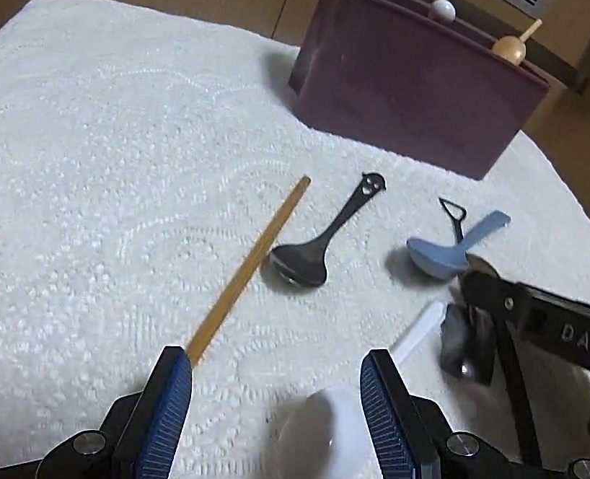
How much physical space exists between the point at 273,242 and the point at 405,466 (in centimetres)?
14.3

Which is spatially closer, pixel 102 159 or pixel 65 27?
pixel 102 159

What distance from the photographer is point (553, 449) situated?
181mm

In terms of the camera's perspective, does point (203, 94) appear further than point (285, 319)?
Yes

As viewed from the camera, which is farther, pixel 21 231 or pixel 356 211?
pixel 356 211

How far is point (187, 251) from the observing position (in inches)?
7.33

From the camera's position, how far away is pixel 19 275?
145mm

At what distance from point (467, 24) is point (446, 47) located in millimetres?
102

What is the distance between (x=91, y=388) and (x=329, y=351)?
9.4 cm

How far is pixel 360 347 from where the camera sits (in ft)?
0.61

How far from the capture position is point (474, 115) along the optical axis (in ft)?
1.00

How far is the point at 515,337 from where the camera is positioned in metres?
0.23

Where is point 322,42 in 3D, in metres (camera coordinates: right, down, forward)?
(0.019, -0.131, 0.275)

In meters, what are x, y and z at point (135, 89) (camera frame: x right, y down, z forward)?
(-0.102, -0.097, 0.261)

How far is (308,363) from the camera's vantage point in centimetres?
17.1

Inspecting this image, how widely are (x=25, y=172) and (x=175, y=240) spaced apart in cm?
8.2

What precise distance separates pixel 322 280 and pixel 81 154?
0.13m

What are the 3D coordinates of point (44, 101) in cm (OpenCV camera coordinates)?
(-14.5, -8.1, 22.0)

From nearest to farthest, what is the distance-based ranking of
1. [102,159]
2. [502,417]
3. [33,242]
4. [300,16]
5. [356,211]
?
[33,242] → [502,417] → [102,159] → [356,211] → [300,16]

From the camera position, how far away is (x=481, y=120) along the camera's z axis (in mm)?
310

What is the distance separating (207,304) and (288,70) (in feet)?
0.86

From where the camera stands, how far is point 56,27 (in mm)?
286

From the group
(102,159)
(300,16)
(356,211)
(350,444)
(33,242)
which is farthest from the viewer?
(300,16)
